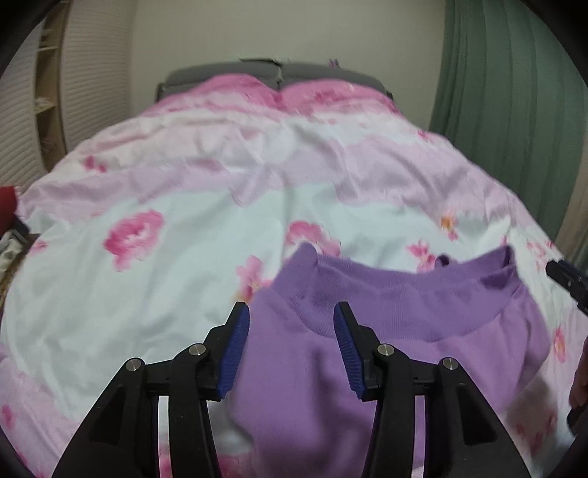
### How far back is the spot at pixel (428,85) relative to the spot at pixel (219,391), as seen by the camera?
140.9 centimetres

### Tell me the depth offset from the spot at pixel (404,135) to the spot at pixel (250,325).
-17.7 centimetres

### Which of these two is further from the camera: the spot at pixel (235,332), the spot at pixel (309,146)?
the spot at pixel (309,146)

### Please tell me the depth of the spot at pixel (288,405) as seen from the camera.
10.8 centimetres

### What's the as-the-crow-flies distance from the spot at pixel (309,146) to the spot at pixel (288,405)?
34.5 centimetres

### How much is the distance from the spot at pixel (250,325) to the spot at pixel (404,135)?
38.3 centimetres

